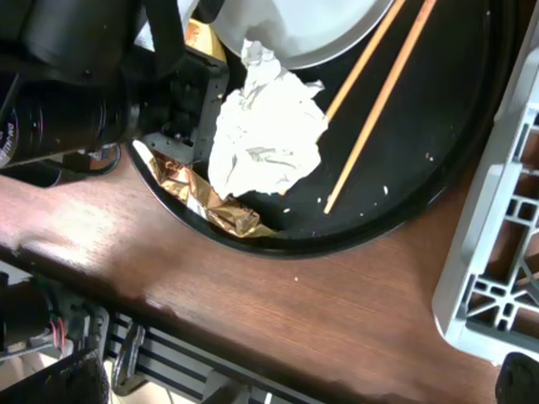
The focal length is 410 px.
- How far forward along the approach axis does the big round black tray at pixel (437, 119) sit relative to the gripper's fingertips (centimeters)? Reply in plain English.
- Along the gripper's pointing direction, the big round black tray at pixel (437, 119) lies ahead of the fingertips by 25.9cm.
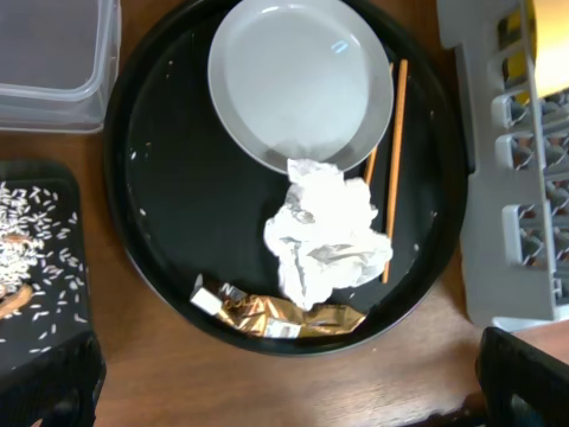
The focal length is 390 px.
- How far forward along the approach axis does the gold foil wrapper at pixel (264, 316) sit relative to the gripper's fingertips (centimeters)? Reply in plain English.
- Along the gripper's pointing direction, the gold foil wrapper at pixel (264, 316) lies ahead of the fingertips by 19.8cm.
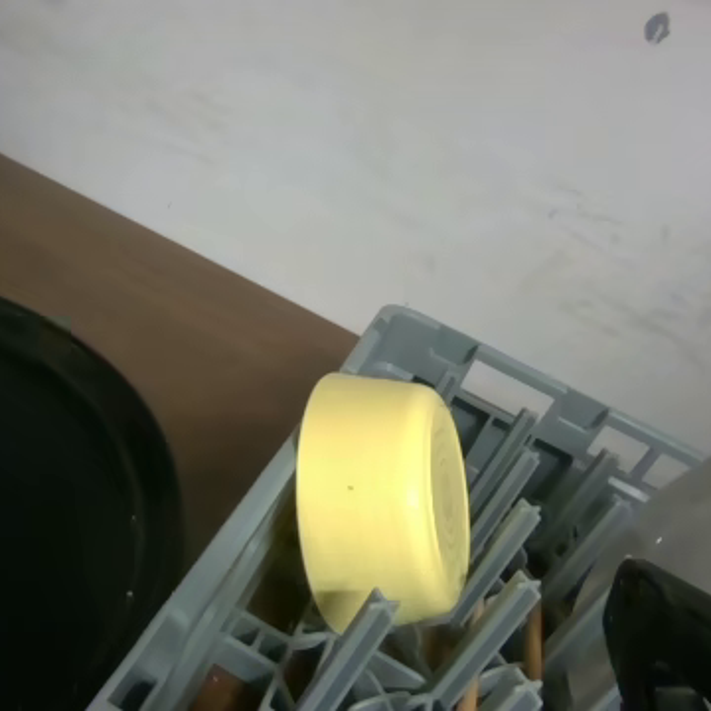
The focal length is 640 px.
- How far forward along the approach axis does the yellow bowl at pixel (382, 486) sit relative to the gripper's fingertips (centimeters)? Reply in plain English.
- Along the gripper's pointing direction, the yellow bowl at pixel (382, 486) lies ahead of the fingertips by 12.9cm.
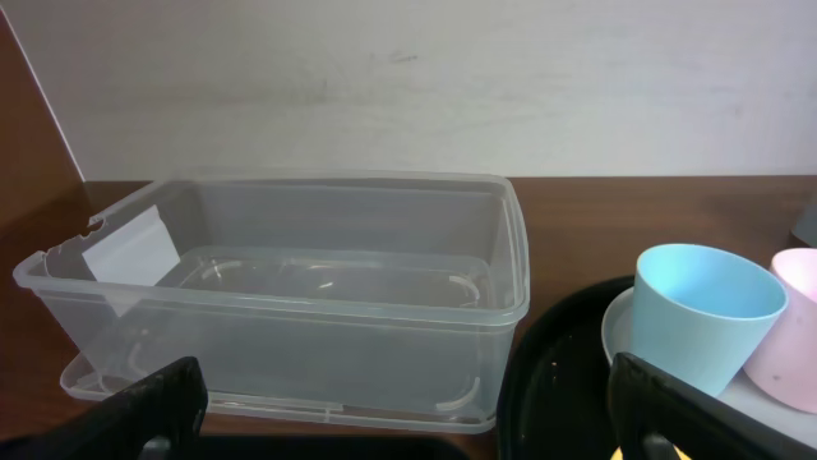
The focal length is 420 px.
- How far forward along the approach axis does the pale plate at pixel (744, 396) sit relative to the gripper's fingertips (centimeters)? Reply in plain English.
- Along the gripper's pointing direction, the pale plate at pixel (744, 396) lies ahead of the fingertips by 13.0cm.
